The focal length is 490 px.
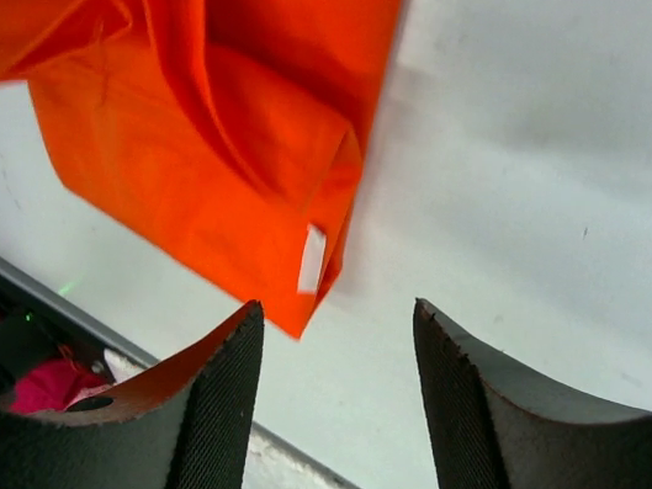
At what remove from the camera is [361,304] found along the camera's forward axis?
0.898ft

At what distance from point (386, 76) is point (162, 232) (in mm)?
159

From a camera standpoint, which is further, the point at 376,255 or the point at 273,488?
the point at 273,488

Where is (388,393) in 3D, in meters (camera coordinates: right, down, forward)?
(0.041, 0.097, 0.314)

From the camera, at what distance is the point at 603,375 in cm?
21.9

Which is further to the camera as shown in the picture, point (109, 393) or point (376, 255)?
point (376, 255)

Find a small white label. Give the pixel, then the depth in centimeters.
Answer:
(311, 258), 23.0 centimeters

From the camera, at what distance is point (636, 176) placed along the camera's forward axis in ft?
0.53

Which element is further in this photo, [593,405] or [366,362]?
[366,362]

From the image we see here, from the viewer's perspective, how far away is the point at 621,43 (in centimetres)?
14.2

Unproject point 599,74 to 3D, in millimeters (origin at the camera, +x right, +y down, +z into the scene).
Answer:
(87, -54, 149)

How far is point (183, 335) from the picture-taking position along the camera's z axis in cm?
41.2

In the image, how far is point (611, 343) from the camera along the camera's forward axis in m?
0.21

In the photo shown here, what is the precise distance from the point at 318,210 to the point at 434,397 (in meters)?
0.11

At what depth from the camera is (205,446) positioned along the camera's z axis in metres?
0.09

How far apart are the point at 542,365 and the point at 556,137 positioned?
120 mm

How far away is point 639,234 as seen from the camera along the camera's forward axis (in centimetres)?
17.3

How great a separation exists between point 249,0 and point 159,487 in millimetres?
177
